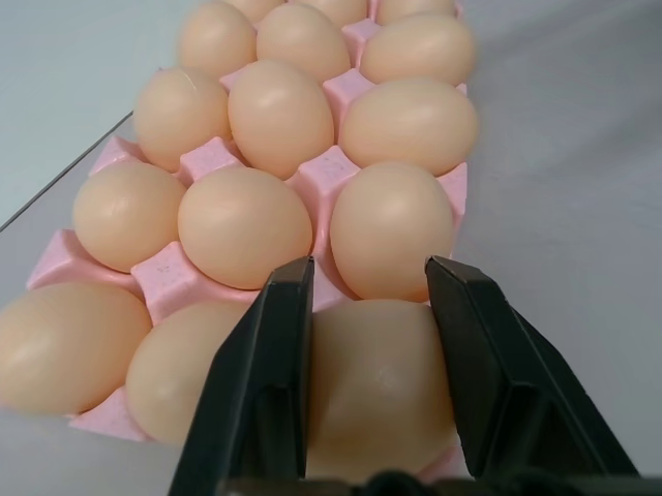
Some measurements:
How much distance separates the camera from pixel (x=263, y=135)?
It's about 5.6 inches away.

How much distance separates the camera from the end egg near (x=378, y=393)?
It's about 3.0 inches away.

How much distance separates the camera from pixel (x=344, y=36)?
It's about 7.4 inches away.

